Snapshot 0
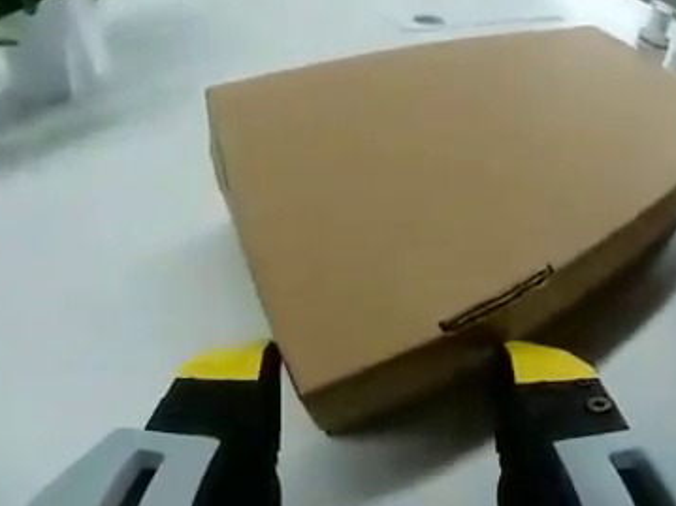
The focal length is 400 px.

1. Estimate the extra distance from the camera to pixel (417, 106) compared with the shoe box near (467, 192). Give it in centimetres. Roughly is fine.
3 centimeters
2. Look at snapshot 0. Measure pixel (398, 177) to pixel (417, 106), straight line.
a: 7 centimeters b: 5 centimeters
b
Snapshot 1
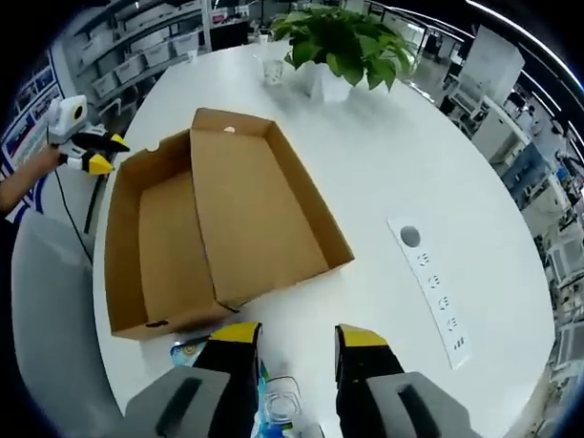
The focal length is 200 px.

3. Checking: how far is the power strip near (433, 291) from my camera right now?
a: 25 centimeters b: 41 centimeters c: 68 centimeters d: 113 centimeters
a
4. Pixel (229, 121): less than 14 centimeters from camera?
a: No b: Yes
a
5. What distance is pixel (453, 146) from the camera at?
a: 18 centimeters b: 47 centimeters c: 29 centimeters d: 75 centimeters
b
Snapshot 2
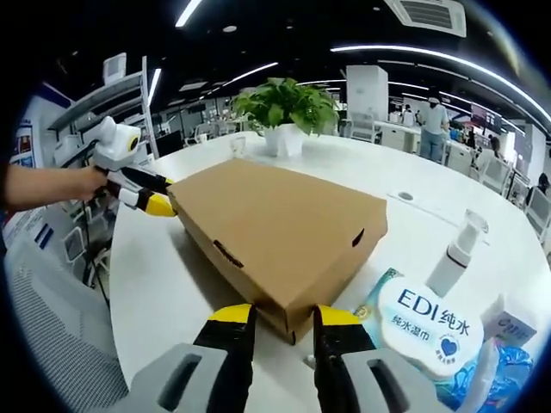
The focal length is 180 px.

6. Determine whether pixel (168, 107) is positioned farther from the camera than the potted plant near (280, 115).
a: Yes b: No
a
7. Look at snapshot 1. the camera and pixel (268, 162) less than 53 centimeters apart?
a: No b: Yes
b
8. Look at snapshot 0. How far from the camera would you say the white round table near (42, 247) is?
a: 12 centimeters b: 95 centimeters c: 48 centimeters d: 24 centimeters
d
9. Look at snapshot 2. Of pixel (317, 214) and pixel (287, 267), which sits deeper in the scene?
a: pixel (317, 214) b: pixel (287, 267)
a
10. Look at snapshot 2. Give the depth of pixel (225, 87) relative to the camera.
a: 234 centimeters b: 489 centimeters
b
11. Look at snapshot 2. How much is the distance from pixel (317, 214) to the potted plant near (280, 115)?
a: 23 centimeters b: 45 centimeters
b
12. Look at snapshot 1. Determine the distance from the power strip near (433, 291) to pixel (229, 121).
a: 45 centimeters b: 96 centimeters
a
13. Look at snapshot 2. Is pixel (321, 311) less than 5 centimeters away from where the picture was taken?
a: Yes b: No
b
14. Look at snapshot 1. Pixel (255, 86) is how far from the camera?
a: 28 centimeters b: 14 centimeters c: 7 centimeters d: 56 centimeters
d
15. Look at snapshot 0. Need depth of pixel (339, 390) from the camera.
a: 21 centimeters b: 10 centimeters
b
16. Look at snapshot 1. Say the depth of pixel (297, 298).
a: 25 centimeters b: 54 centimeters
a
